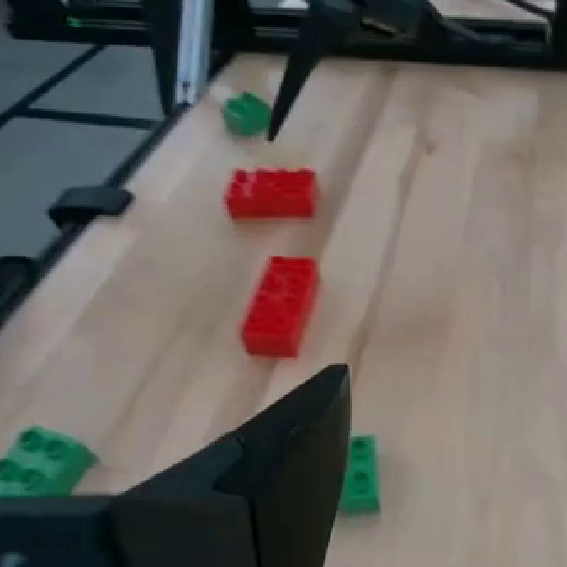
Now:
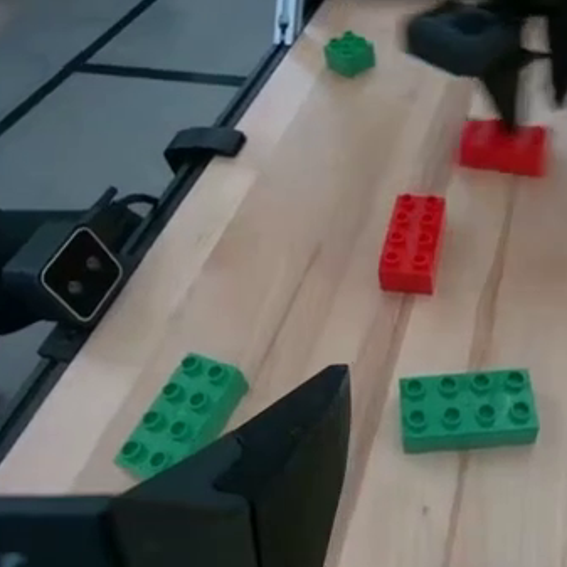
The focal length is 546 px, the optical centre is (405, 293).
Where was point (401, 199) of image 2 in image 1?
[271, 261]
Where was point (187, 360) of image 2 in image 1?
[27, 435]
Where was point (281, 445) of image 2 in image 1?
on the gripper
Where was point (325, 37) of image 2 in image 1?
[226, 97]
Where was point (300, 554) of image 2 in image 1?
on the gripper
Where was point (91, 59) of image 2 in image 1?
[34, 104]
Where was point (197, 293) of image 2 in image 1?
[58, 359]
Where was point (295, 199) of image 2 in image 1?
[173, 259]
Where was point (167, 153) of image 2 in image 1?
[52, 212]
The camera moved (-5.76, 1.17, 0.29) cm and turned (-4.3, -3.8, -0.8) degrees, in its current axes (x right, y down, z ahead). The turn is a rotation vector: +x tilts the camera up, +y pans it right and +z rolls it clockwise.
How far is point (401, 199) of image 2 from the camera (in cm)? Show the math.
In image 1: (271, 261)
Lens distortion: small
With the camera's turn undone = (271, 261) rotated by (4.3, 3.8, 0.8) degrees = (309, 219)
Shift in x = 309 - 401 = -92 px
Pixels from centre = 309 - 405 = -96 px
Depth = (focal length * move right - pixels from centre * move ahead) / shift = (546 * (-5.76) - (-96) * 0.29) / (-92) = (-3144.96 - (-27.84)) / (-92) = -3117.12 / (-92) = 33.9 cm
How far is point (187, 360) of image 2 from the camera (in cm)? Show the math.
In image 1: (27, 435)
Lens distortion: small
With the camera's turn undone = (27, 435) rotated by (4.3, 3.8, 0.8) degrees = (82, 382)
Shift in x = 82 - 187 = -105 px
Pixels from centre = 82 - 405 = -323 px
Depth = (focal length * move right - pixels from centre * move ahead) / shift = (546 * (-5.76) - (-323) * 0.29) / (-105) = (-3144.96 - (-93.67)) / (-105) = -3051.29 / (-105) = 29.1 cm
